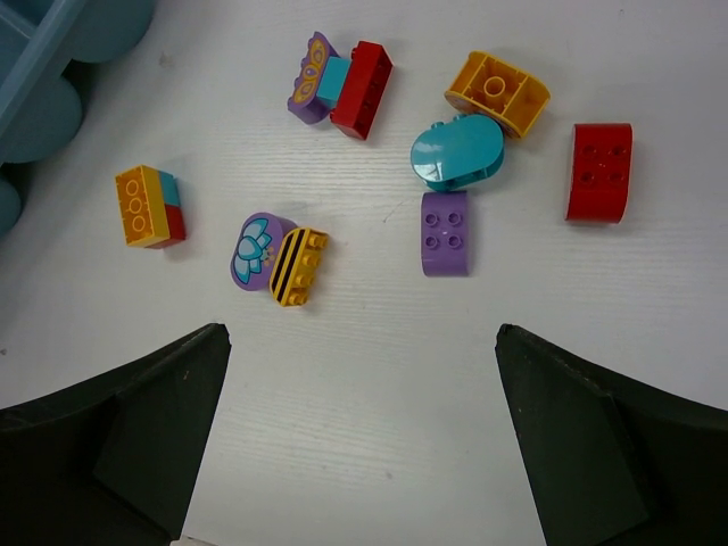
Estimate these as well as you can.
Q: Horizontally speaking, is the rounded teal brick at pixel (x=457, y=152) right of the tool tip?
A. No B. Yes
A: B
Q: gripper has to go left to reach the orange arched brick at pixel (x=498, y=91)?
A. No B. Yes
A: A
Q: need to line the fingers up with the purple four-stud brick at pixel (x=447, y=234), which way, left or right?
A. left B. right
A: B
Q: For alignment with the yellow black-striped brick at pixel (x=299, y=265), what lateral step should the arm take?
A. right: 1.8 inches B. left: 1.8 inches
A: B
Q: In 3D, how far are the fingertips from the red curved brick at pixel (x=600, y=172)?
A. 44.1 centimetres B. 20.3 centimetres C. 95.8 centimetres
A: B
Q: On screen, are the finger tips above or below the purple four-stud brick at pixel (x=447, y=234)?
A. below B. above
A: A
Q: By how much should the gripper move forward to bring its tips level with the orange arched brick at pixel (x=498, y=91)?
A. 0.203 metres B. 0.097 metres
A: A
